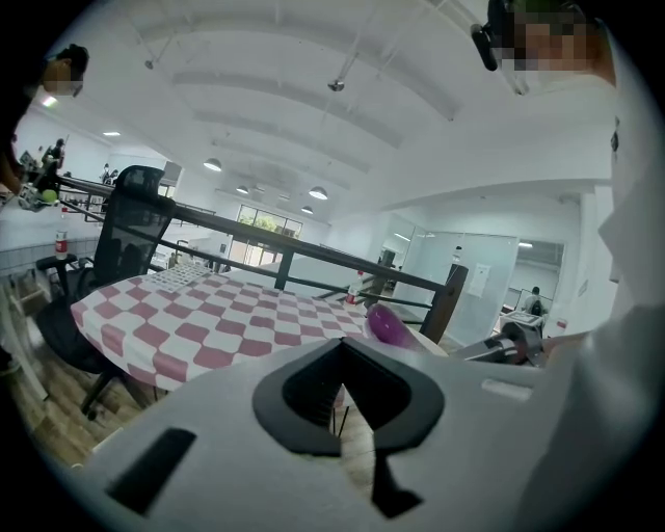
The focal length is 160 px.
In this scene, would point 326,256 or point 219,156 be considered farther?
point 219,156

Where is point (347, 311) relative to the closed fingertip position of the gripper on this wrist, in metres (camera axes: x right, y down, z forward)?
(0.055, 0.212, 0.766)

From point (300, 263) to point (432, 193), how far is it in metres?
2.313

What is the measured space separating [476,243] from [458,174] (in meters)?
2.190

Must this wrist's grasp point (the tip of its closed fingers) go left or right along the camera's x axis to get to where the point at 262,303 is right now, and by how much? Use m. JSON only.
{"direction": "left", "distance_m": 0.331}

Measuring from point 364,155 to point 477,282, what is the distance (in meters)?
4.189

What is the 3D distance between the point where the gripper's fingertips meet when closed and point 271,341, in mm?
425

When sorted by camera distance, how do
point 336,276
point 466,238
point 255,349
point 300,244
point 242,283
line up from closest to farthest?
point 255,349 < point 242,283 < point 300,244 < point 336,276 < point 466,238

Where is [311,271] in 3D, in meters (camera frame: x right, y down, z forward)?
(-0.400, 0.108, 2.456)

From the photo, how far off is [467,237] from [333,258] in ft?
13.065

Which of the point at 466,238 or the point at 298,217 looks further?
the point at 298,217

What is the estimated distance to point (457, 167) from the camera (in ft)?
5.461

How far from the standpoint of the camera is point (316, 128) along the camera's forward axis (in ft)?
10.264

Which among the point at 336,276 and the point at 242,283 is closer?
the point at 242,283

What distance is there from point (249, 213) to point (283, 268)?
6.289 metres

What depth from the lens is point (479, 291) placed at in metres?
2.665

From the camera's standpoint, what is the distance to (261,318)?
0.534 metres

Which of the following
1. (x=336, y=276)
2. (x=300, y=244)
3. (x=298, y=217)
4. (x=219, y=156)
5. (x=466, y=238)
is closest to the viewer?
(x=300, y=244)

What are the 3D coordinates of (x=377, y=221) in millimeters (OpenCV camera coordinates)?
(1045, -1096, 3840)

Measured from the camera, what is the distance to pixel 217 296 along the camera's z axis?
54.5 cm

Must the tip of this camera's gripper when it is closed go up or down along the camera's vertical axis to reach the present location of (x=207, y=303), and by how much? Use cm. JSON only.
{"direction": "down", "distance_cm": 9.0}

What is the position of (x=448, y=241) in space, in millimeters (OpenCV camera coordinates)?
(3023, -632, 3705)

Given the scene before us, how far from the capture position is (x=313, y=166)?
14.982 feet

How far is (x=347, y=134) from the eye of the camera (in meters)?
3.138

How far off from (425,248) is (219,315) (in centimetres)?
505.3

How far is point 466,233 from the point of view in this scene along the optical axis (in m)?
3.233

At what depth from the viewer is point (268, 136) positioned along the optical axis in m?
3.547
